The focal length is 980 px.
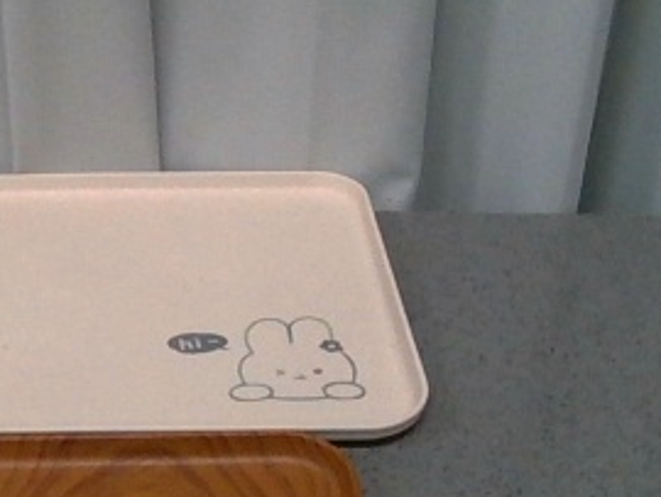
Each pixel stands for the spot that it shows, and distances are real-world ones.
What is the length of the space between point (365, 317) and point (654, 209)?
25.5 centimetres

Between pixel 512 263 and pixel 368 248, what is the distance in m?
0.089

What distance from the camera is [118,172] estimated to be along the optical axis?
652 millimetres

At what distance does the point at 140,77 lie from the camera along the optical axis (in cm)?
61.9

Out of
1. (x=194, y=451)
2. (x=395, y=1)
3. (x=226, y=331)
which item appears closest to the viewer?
(x=194, y=451)

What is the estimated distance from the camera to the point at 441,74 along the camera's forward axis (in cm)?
64.9

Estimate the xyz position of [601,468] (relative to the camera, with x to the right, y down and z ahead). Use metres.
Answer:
(0.121, 0.101, 0.464)

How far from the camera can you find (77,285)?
56.0cm

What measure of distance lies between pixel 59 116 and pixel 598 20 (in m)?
0.339

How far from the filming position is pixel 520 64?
634 millimetres

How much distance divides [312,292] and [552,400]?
145mm

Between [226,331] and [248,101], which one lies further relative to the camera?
[248,101]

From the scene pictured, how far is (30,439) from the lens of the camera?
16.93 inches

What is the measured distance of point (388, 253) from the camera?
0.618m

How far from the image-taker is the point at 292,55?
62.3cm

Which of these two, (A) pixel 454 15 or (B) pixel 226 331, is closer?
(B) pixel 226 331

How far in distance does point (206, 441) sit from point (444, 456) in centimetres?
11.0

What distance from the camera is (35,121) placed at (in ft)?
2.028

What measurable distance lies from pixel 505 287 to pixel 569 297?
3.6 cm

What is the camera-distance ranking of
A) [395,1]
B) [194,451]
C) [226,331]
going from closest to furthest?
[194,451] → [226,331] → [395,1]

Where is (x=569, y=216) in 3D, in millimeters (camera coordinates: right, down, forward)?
(155, -21, 674)

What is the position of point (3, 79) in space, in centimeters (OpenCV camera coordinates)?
(-21.2, -11.0, 61.3)
